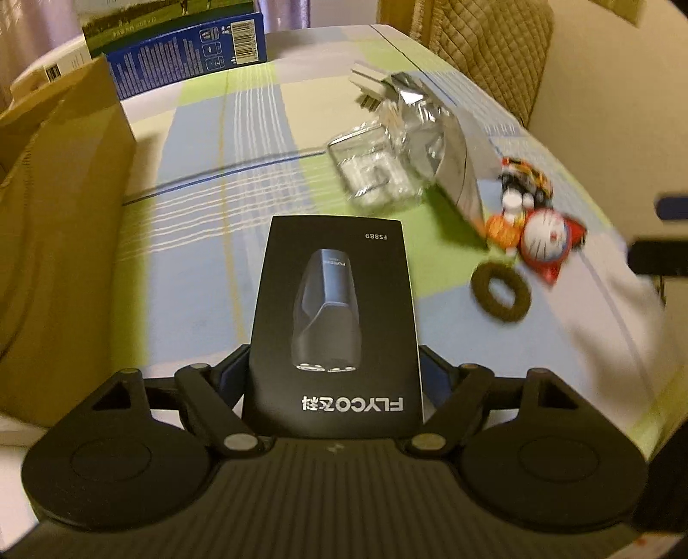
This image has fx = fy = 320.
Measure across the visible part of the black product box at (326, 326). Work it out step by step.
Physical span ≈ 7.6 cm
Edge pixels: (253, 325), (415, 328)
Span in pixels = √((415 − 253)² + (328 − 325)²) = 162 px
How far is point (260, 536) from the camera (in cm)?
3.6
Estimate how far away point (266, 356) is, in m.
0.135
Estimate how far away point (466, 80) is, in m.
0.416
